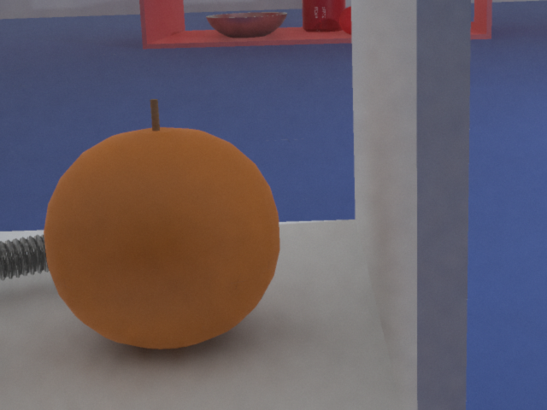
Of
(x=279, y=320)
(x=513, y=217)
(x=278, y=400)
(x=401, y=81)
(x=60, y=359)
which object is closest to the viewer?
(x=401, y=81)

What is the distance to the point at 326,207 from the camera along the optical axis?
1.739 feet

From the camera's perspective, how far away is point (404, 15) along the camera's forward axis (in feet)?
0.749

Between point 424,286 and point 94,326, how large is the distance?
0.400ft

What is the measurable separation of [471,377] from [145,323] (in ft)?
0.360

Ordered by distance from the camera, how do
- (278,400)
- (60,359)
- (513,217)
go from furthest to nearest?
1. (513,217)
2. (60,359)
3. (278,400)

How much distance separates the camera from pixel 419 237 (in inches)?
8.63

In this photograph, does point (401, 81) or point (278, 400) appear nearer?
point (401, 81)

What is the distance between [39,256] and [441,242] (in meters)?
0.198

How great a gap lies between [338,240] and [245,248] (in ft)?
0.468

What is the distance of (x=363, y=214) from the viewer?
400 mm

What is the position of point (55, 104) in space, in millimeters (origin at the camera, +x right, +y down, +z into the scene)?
(-227, -104, 974)

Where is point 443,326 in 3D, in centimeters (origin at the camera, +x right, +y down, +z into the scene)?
(4.1, 2.9, 22.5)

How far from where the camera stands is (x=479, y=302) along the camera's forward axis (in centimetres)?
37.8

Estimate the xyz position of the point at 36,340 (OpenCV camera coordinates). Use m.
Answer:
(-0.083, 0.047, 0.328)

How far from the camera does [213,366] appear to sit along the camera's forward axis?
0.300m

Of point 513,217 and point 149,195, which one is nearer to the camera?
point 149,195

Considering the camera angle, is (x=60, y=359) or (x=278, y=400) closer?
(x=278, y=400)

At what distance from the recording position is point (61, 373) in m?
0.300

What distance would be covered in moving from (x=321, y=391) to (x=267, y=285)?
0.143ft

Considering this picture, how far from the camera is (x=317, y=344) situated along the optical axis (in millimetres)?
314

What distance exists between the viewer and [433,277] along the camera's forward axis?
22.2 centimetres

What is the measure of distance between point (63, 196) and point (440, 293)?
0.130 meters
